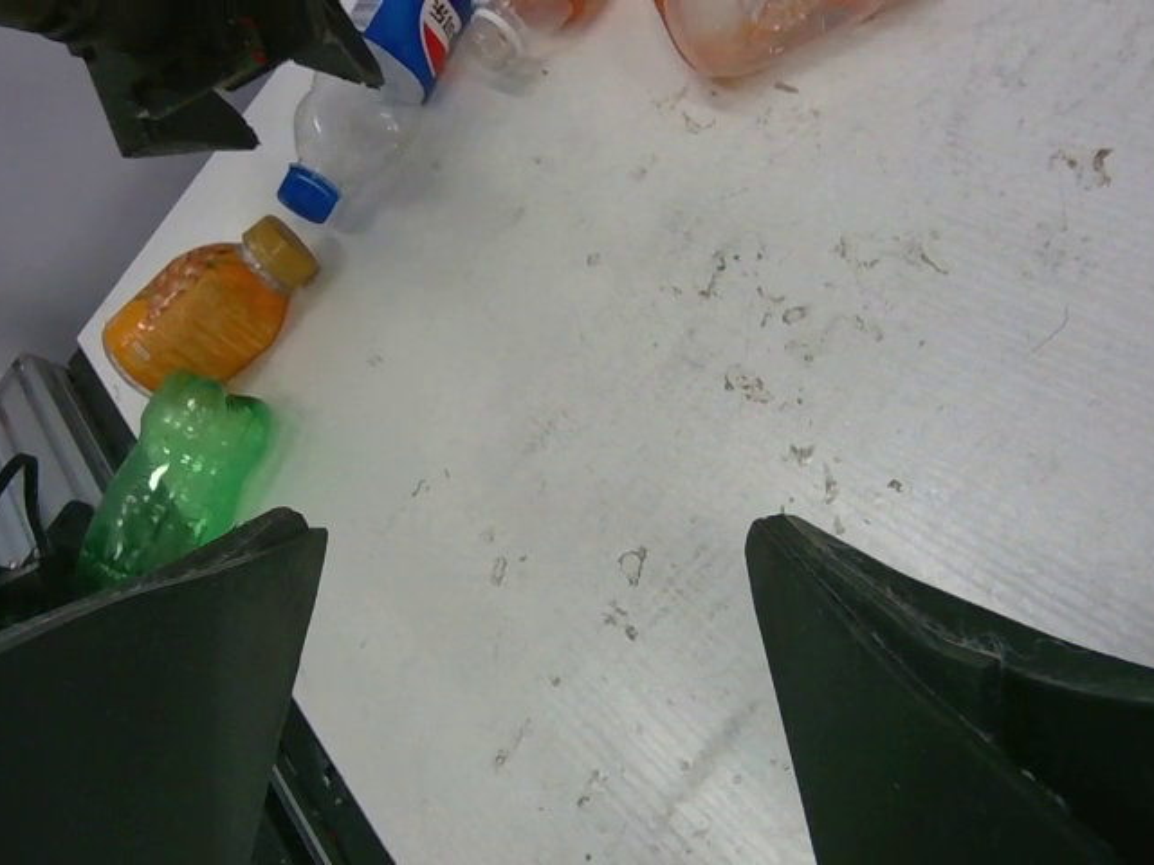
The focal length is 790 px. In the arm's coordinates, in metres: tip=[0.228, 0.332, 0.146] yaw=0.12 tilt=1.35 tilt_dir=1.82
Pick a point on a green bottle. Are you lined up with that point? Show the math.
Green bottle: at (206, 427)
Spot straight below the gripper: (749, 642)
Offset right in the image: about -0.246 m
Offset up in the image: about 0.119 m
Image right, in the arm's axes = (cos(yaw), sin(yaw)) = (cos(0.12), sin(0.12)) = (0.993, 0.120)
Image up, in the arm's axes = (-sin(yaw), cos(yaw)) = (-0.120, 0.993)
Move = offset right * image right + offset up * image up = -0.246 * (0.993, 0.120) + 0.119 * (-0.120, 0.993) = (-0.259, 0.089) m
Goal = tip + move = (0.228, 0.332) + (-0.259, 0.089) = (-0.031, 0.421) m
Length of the move = sqrt((-0.259)^2 + 0.089^2) = 0.274 m
Lined up (within 0.02 m)? 0.274 >= 0.02, so no
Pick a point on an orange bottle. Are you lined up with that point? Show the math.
Orange bottle: at (201, 319)
Spot straight below the gripper: (749, 642)
Offset right in the image: about -0.265 m
Offset up in the image: about 0.187 m
Image right, in the arm's axes = (cos(yaw), sin(yaw)) = (cos(0.12), sin(0.12)) = (0.993, 0.120)
Image up, in the arm's axes = (-sin(yaw), cos(yaw)) = (-0.120, 0.993)
Move = offset right * image right + offset up * image up = -0.265 * (0.993, 0.120) + 0.187 * (-0.120, 0.993) = (-0.286, 0.154) m
Goal = tip + move = (0.228, 0.332) + (-0.286, 0.154) = (-0.058, 0.486) m
Length of the move = sqrt((-0.286)^2 + 0.154^2) = 0.325 m
Lined up (within 0.02 m)? 0.325 >= 0.02, so no
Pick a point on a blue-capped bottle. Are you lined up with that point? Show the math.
Blue-capped bottle: at (354, 121)
Spot straight below the gripper: (749, 642)
Offset right in the image: about -0.181 m
Offset up in the image: about 0.298 m
Image right, in the arm's axes = (cos(yaw), sin(yaw)) = (cos(0.12), sin(0.12)) = (0.993, 0.120)
Image up, in the arm's axes = (-sin(yaw), cos(yaw)) = (-0.120, 0.993)
Move = offset right * image right + offset up * image up = -0.181 * (0.993, 0.120) + 0.298 * (-0.120, 0.993) = (-0.215, 0.274) m
Goal = tip + move = (0.228, 0.332) + (-0.215, 0.274) = (0.013, 0.606) m
Length of the move = sqrt((-0.215)^2 + 0.274^2) = 0.348 m
Lined up (within 0.02 m)? 0.348 >= 0.02, so no
